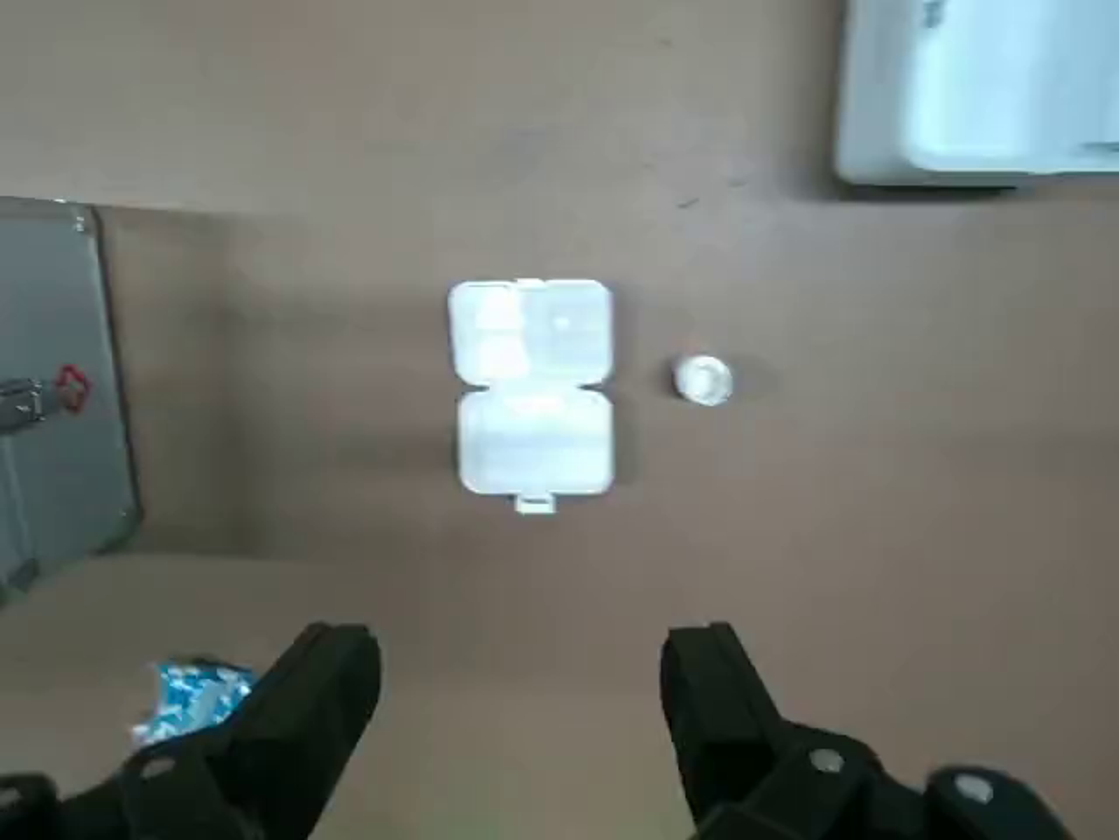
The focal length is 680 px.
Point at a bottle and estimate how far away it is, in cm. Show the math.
Position in the image: (701, 378)
Edge pixels: (674, 380), (733, 380)
Size in pixels = 733 - 674 = 59 px
Actual size ≈ 4.1 cm
Depth = focal length * actual size / size in pixels = 680 * 4.1 / 59 = 47.3 cm
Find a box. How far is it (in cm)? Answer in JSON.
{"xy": [532, 391], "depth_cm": 49.0}
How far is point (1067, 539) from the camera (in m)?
0.516
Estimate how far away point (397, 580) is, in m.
0.548
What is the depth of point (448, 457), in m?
0.520
